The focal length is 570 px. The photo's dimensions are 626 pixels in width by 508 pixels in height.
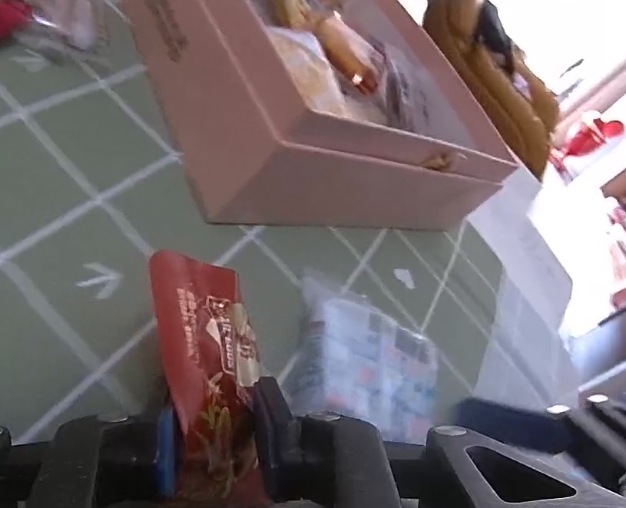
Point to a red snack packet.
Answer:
[206, 331]

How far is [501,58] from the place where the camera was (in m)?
1.906

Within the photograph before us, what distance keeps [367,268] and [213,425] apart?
0.572 feet

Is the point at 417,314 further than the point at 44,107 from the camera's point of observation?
Yes

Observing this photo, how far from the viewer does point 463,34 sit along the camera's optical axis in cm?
181.1

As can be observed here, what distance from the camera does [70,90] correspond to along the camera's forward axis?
0.725ft

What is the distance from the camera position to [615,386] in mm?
2049

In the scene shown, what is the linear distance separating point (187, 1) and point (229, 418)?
190mm

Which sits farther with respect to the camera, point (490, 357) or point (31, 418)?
point (490, 357)

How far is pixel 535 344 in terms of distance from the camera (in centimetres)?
38.5

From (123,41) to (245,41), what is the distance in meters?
0.086

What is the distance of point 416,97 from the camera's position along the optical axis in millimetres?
359

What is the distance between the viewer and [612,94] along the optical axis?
12.871 ft

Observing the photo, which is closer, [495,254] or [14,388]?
[14,388]

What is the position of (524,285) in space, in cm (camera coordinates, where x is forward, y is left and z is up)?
(42.5, -16.5, -2.4)

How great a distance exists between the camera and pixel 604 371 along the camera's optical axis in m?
2.208

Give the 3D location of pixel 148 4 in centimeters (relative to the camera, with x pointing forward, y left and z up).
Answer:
(26.1, 7.8, 12.6)

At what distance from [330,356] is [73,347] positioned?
0.097 metres
